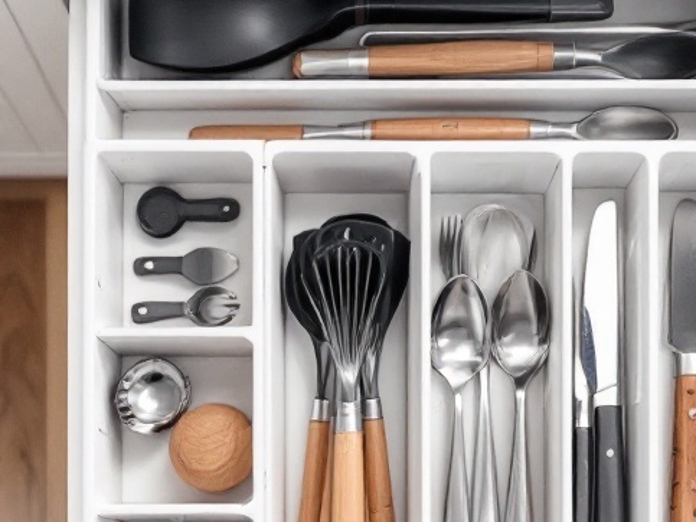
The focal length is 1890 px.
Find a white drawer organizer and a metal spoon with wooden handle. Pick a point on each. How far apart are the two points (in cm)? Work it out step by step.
White drawer organizer: pixel (417, 428), depth ≈ 94.9 cm
Metal spoon with wooden handle: pixel (466, 126), depth ≈ 96.4 cm
Offset across the image ≈ 15.6 cm
Depth offset = 96.4 - 94.9 = 1.5 cm
Total distance = √(offset across the image² + depth offset²) = √(15.6² + 1.5²) = 15.7 cm
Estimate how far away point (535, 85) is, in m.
0.944
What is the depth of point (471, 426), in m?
1.006
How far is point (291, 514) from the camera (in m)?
1.002
